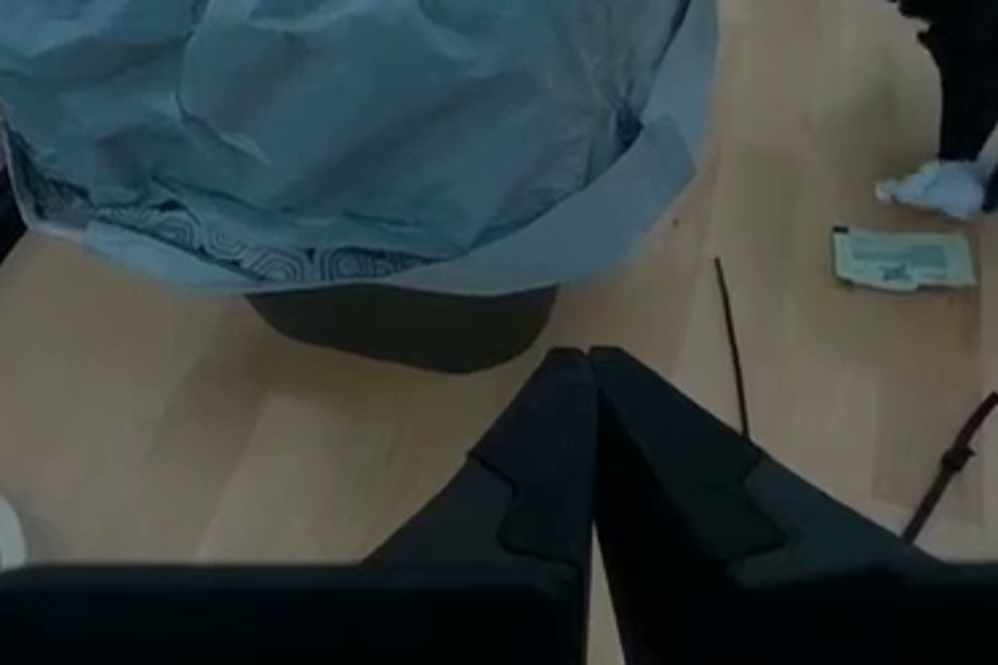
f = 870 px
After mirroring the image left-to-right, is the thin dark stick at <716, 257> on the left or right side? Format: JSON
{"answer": "left"}
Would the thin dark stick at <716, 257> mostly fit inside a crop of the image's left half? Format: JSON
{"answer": "no"}
